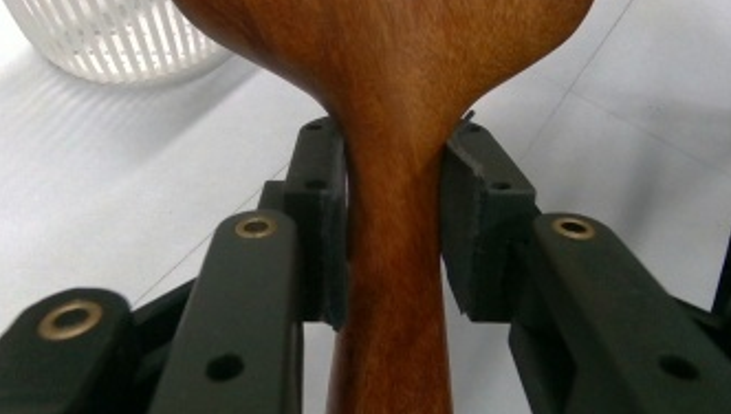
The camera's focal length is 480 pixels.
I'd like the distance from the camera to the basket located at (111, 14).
20.9 cm.

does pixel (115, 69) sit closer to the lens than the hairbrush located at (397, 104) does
No.

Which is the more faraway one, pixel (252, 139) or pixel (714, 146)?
Pixel (714, 146).

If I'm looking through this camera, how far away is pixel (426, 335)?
8.2 cm.

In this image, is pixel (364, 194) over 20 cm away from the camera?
No.

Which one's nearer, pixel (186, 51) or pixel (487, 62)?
Pixel (487, 62).

